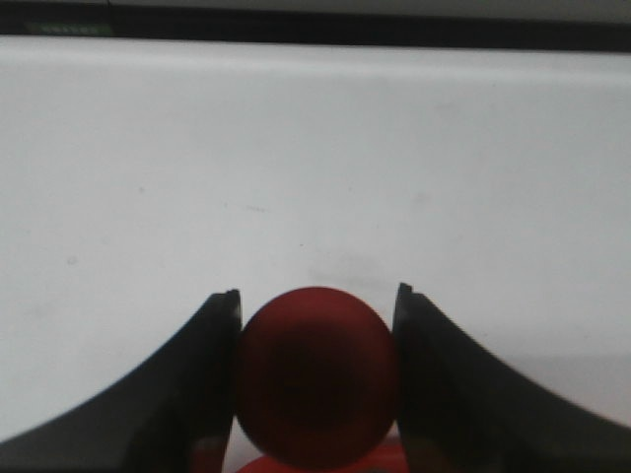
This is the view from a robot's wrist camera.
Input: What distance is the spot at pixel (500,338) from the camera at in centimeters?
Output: 22.2
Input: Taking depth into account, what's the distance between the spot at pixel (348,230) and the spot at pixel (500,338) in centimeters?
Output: 8.5
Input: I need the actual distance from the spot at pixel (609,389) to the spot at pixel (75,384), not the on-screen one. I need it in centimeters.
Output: 23.3
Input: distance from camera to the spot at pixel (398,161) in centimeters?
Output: 24.9
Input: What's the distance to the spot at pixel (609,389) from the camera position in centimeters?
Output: 21.8
